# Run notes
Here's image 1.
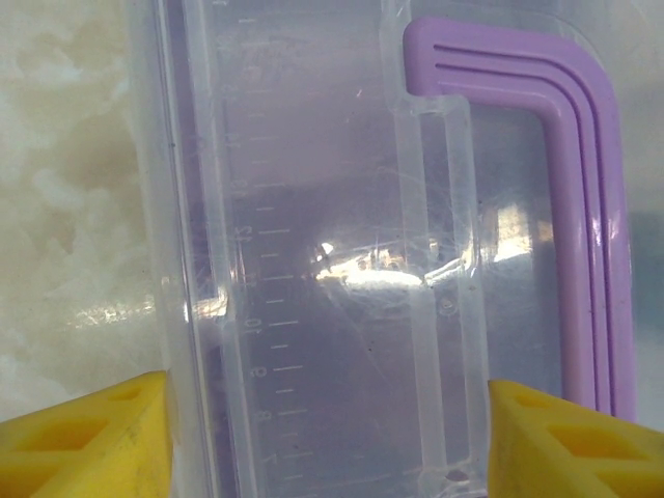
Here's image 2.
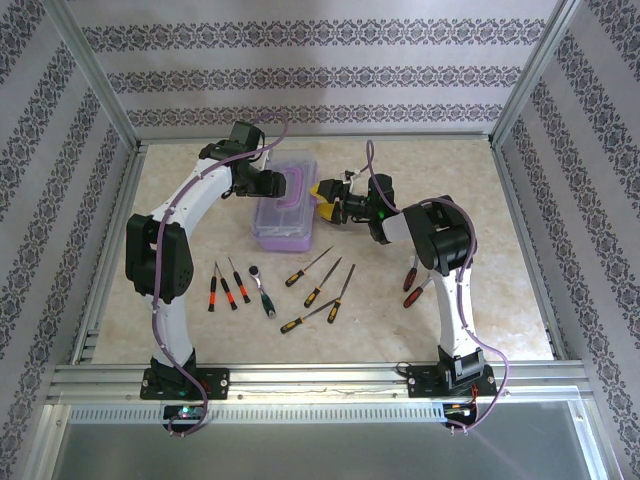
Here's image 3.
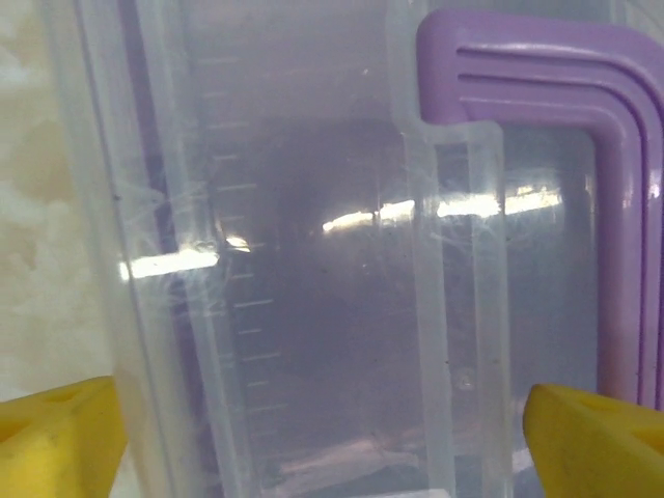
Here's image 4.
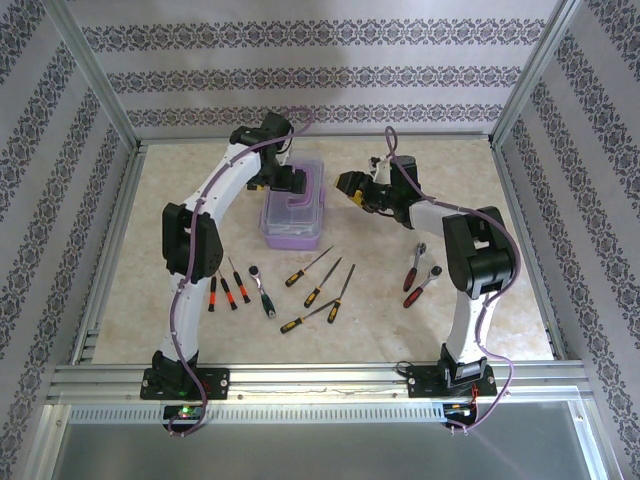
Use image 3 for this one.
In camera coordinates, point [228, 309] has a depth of 20.0 cm.
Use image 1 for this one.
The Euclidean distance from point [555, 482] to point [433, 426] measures 18.1 cm.
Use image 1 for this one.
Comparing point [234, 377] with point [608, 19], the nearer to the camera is point [234, 377].
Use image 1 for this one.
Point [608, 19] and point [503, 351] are 21.3 cm apart.
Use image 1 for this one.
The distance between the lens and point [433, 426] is 22.9 cm.
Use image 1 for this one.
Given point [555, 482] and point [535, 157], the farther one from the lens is point [535, 157].
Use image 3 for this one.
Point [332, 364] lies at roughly 20.9 cm from the camera.
